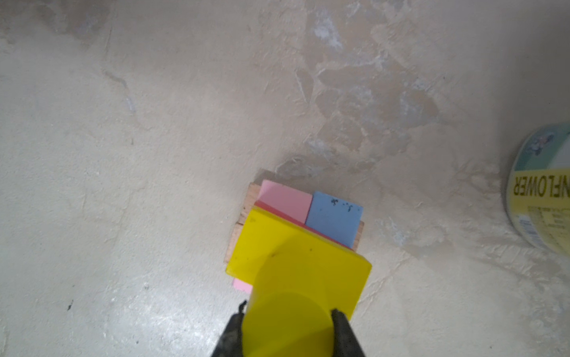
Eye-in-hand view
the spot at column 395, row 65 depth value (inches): 7.1
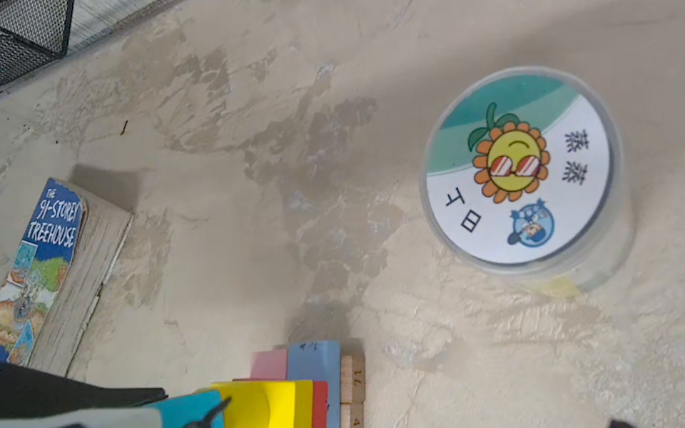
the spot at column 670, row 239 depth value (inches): 8.6
